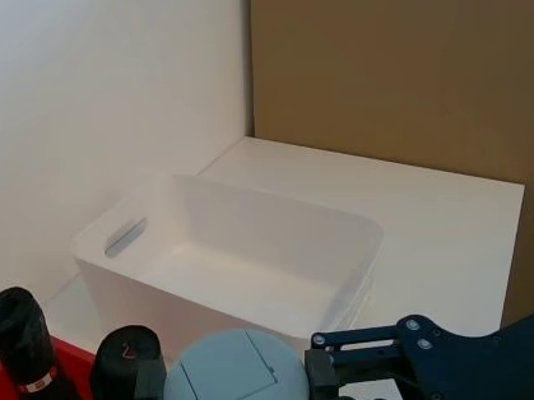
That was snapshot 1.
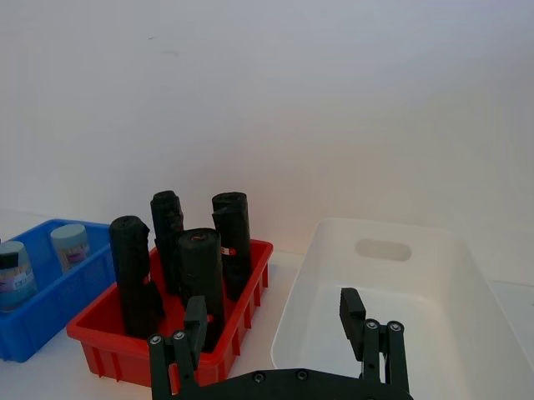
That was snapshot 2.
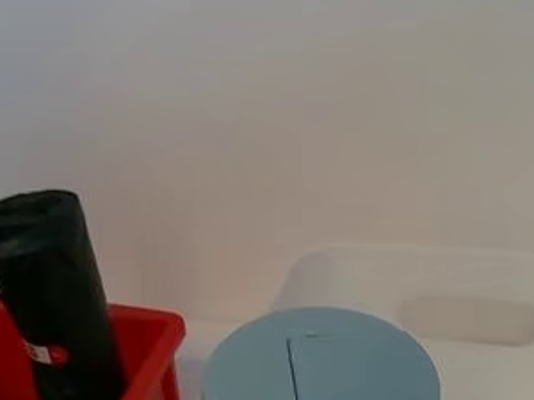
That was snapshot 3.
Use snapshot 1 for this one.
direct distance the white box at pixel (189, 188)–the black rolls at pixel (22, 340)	319 millimetres
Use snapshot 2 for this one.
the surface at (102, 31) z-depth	561 millimetres
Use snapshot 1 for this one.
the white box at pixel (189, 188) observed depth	642 millimetres
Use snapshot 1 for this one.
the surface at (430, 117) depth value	839 millimetres
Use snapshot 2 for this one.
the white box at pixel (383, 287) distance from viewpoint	500 millimetres
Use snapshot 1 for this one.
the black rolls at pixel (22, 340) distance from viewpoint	359 millimetres
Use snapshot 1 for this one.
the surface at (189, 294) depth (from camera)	618 millimetres
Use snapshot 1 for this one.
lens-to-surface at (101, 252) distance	563 millimetres
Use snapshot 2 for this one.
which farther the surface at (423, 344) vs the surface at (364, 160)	the surface at (364, 160)
